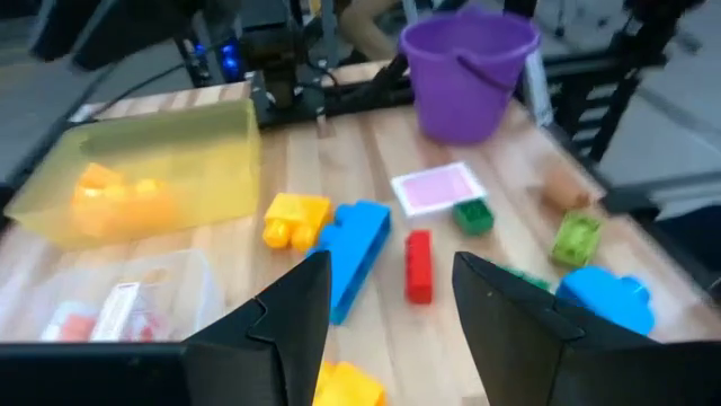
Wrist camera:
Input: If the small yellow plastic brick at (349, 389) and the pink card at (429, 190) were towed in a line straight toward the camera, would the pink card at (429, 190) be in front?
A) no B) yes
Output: A
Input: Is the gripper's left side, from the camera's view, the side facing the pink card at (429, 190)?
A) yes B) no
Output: B
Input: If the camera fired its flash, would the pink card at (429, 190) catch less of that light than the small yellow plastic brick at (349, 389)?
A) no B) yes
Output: B
